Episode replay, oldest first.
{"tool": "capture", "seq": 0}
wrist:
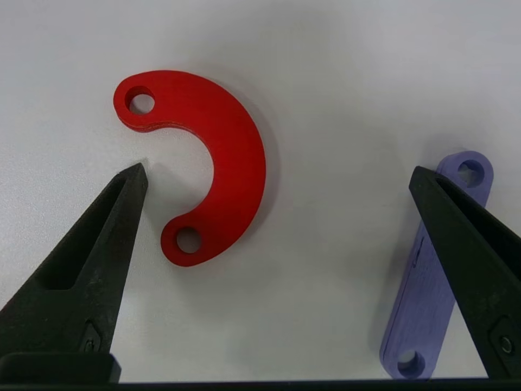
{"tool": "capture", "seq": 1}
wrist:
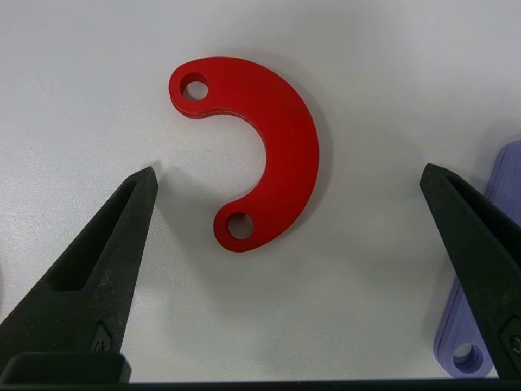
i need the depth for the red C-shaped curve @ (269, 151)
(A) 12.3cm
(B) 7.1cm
(A)
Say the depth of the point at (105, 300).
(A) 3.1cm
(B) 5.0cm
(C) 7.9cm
(C)
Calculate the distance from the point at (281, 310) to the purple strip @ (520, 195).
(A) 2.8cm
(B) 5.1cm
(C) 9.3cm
(C)
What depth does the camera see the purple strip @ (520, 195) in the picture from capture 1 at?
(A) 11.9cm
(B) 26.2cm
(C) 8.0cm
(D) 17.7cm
(A)
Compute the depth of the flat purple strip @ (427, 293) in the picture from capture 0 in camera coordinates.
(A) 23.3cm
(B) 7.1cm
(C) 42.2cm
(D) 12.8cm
(D)
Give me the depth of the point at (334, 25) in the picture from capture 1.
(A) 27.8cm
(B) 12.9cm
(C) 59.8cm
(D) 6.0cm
(B)
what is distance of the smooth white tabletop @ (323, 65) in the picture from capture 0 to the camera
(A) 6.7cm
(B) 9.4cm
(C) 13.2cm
(C)
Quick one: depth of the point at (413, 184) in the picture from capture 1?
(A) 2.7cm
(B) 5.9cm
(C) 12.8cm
(C)
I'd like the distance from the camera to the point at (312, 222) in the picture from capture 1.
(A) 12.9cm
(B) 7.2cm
(A)
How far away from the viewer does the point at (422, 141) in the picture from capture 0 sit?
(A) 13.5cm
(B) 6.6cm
(A)
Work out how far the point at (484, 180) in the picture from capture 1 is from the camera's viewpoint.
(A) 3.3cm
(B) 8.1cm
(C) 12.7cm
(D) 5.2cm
(C)
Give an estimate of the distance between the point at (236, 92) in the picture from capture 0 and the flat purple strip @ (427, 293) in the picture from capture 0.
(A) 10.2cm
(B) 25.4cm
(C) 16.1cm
(A)
